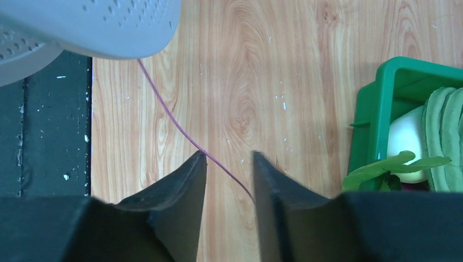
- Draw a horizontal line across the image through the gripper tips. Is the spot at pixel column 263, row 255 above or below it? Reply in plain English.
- In the image, the spot at pixel column 263, row 255 is below the gripper tips.
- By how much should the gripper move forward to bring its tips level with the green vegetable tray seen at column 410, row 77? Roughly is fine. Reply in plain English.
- The approach-axis offset between the TCP and the green vegetable tray seen at column 410, row 77 is 4 inches.
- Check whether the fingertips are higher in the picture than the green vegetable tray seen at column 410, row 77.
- No.
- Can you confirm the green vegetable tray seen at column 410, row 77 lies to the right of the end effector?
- yes
